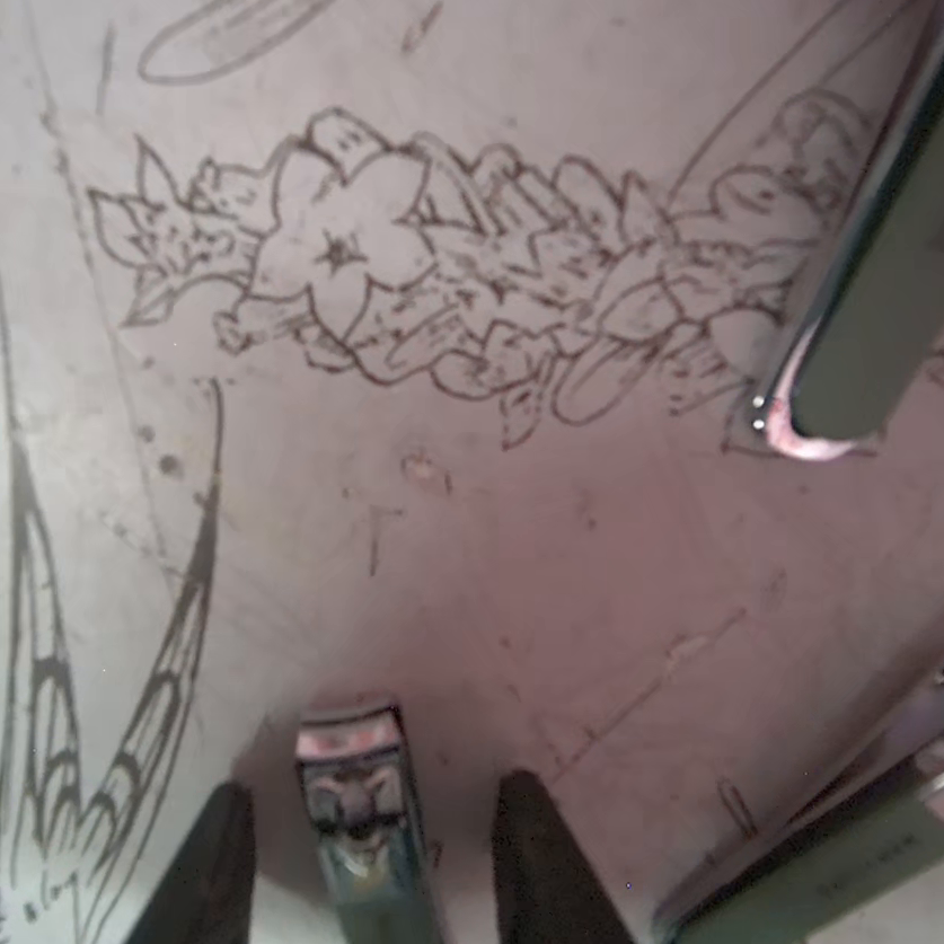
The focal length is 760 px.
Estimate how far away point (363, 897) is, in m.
0.092
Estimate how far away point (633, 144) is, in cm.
7.6
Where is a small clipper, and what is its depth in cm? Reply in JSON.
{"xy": [356, 764], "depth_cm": 8.8}
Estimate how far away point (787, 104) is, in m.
0.075
